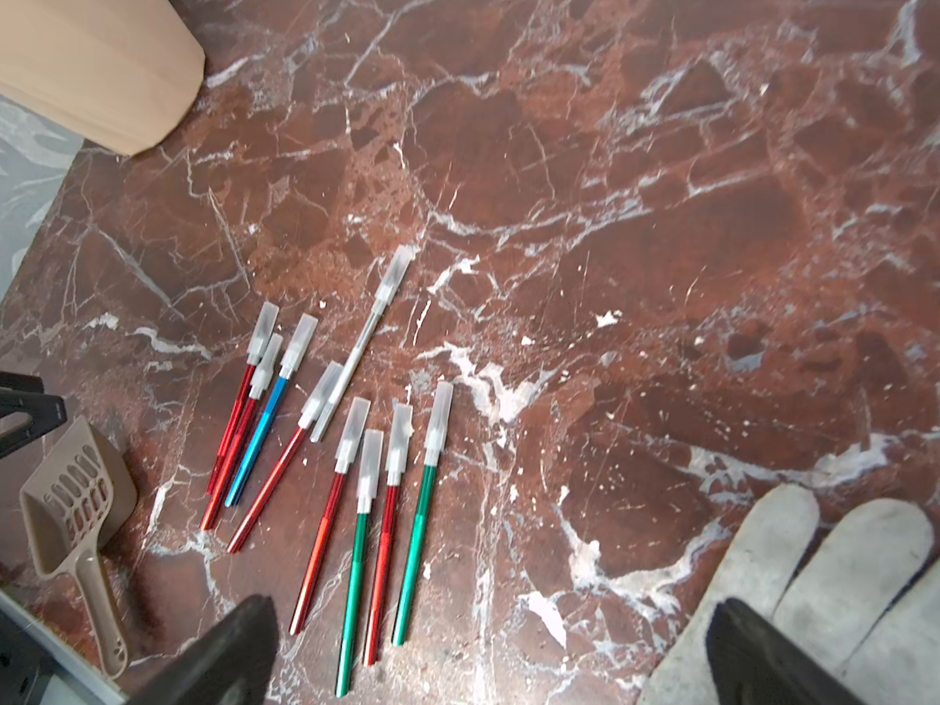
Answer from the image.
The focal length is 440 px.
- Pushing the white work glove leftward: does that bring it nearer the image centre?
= yes
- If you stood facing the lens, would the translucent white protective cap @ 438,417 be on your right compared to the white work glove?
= yes
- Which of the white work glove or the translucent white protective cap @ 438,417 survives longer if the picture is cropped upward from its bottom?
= the translucent white protective cap
